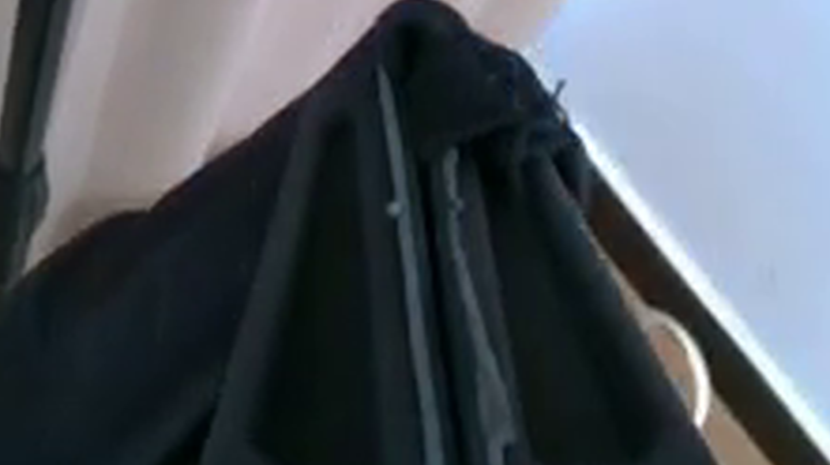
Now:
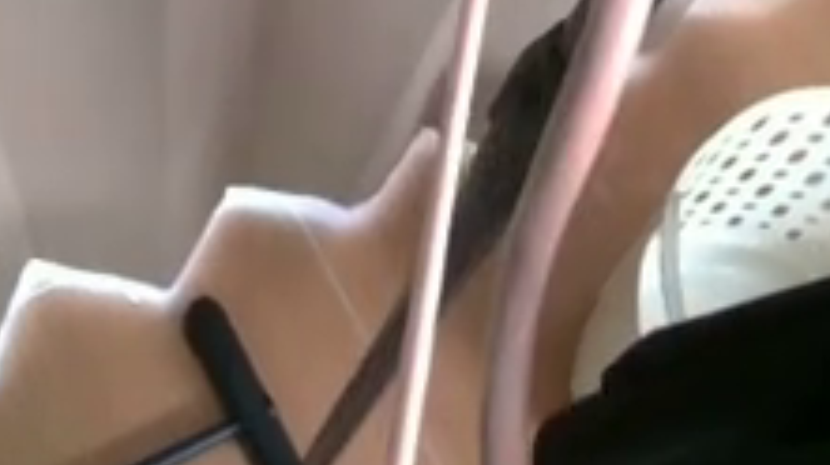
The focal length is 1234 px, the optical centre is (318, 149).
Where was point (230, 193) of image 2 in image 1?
out of view
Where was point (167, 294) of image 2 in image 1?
out of view
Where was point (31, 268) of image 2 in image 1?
out of view
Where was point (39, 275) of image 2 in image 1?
out of view
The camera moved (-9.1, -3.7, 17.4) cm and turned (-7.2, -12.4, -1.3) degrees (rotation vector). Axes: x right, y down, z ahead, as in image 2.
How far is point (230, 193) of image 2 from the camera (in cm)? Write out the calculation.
In image 1: out of view, so can't triangulate
Depth ~ 129.2 cm
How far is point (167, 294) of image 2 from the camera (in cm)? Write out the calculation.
In image 1: out of view, so can't triangulate
Depth ~ 123.0 cm
